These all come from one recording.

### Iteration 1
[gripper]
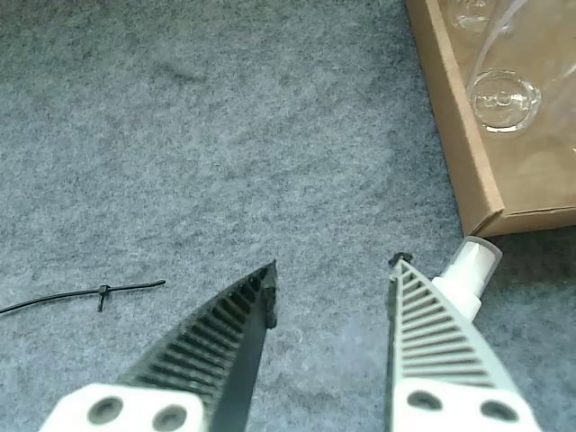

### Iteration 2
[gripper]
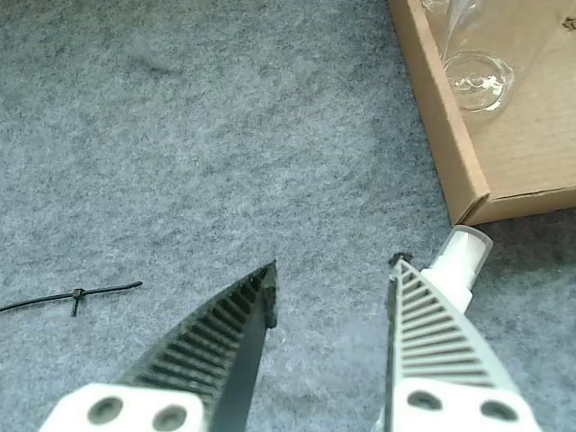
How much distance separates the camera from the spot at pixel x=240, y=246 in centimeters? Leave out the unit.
20.0
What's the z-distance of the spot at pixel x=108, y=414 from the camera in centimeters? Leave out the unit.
7.3
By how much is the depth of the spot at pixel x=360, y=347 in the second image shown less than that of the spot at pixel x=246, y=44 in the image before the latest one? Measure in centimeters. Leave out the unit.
7.2
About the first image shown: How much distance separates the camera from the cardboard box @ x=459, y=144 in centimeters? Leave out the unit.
17.6
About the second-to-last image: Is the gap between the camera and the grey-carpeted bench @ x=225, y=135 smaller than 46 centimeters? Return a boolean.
true
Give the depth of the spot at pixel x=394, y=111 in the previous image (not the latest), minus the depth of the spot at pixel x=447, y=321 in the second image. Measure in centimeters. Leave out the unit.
12.3
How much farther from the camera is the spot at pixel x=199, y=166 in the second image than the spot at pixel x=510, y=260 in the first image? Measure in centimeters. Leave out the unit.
2.8
